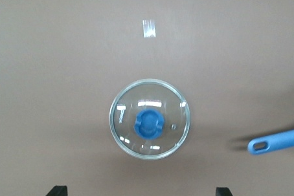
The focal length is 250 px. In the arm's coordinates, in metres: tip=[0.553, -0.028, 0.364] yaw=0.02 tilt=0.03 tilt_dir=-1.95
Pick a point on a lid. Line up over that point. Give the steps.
Lid: pixel (149, 127)
Spot straight below the gripper: (156, 105)
Error right in the image ≈ -0.014 m
Error up in the image ≈ -0.043 m
Image right, in the arm's axes = (cos(yaw), sin(yaw)) = (cos(0.02), sin(0.02)) = (1.000, 0.020)
Image up, in the arm's axes = (-sin(yaw), cos(yaw)) = (-0.020, 1.000)
Move = error right * image right + error up * image up = -0.014 * (1.000, 0.020) + (-0.043) * (-0.020, 1.000) = (-0.013, -0.043) m
New position = tip + move = (0.553, -0.028) + (-0.013, -0.043) = (0.540, -0.071) m
Distance to move = sqrt((-0.013)^2 + (-0.043)^2) = 0.045 m
Lined up before the move (within 0.02 m)? 0.045 >= 0.02, so no
